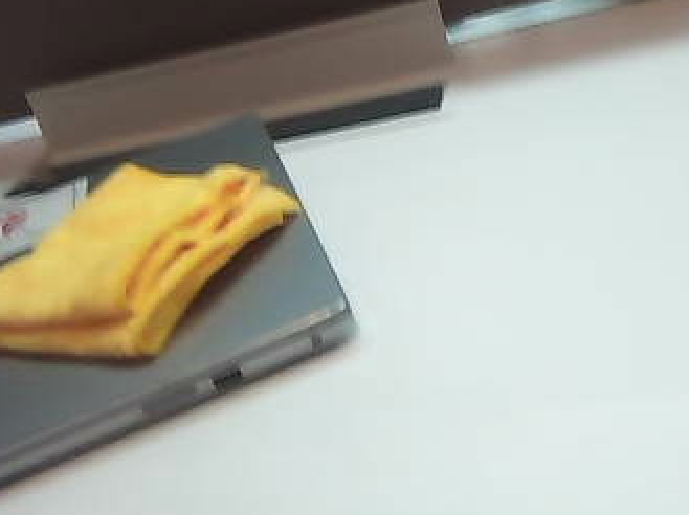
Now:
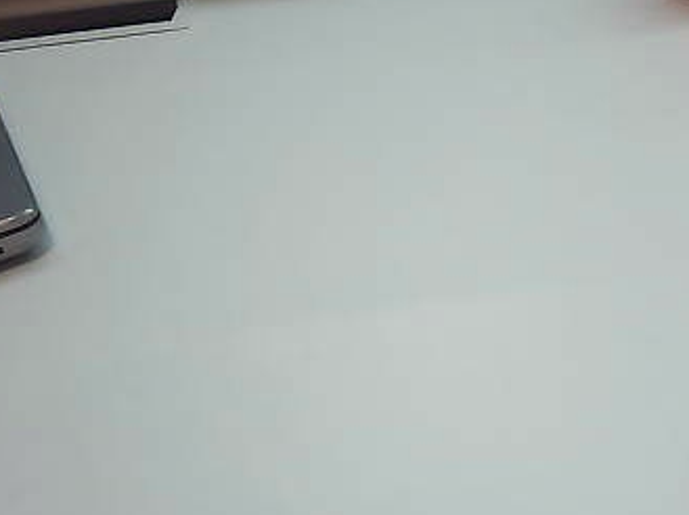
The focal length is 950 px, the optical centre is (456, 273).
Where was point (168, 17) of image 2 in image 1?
[437, 104]
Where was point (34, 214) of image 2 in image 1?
[343, 305]
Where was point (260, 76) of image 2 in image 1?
[524, 160]
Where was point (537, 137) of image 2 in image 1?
out of view
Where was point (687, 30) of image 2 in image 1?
out of view
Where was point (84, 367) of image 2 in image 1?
[395, 449]
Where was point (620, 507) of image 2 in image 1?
out of view
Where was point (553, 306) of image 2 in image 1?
out of view
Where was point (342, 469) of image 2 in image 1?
out of view
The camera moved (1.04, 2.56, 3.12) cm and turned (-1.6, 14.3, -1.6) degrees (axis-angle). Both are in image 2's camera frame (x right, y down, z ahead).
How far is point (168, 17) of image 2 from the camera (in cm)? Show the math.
Same point in image 1: (437, 104)
Lens distortion: small
With the camera's turn undone = (437, 104) rotated by (1.6, -14.3, 1.6) degrees = (198, 66)
Parallax in y = 66 − 17 = 49 px
Pixels from centre = 66 − 273 = -207 px
Depth = (focal length × move down − pixels from centre × move ahead) ÷ parallax = (950 × 2.56 − (-207) × 3.12) ÷ 49 = (2432 − (-645.84)) ÷ 49 = 3077.84 ÷ 49 = 62.8 cm
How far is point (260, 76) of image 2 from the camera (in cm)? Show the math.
Same point in image 1: (524, 160)
Lens distortion: small
With the camera's turn undone = (524, 160) rotated by (1.6, -14.3, 1.6) degrees = (288, 130)
Parallax in y = 130 − 76 = 54 px
Pixels from centre = 130 − 273 = -143 px
Depth = (focal length × move down − pixels from centre × move ahead) ÷ parallax = (950 × 2.56 − (-143) × 3.12) ÷ 54 = (2432 − (-446.16)) ÷ 54 = 2878.16 ÷ 54 = 53.3 cm
